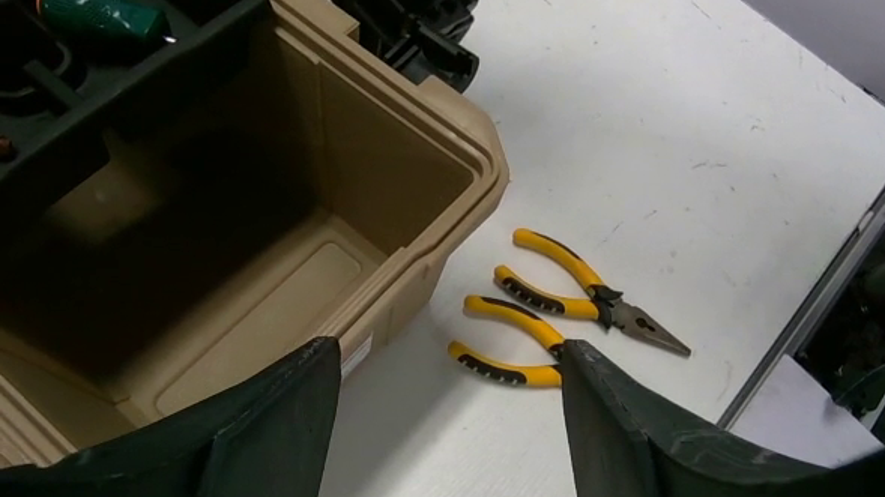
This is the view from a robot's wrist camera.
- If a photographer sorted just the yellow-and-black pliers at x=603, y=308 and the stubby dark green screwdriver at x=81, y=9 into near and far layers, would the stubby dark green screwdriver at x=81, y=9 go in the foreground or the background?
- the foreground
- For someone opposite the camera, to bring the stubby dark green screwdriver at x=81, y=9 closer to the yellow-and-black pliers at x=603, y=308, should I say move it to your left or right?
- left
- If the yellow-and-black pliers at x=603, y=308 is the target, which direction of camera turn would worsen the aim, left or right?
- left
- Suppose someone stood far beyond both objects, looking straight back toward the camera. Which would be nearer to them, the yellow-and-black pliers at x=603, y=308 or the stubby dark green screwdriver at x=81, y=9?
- the yellow-and-black pliers
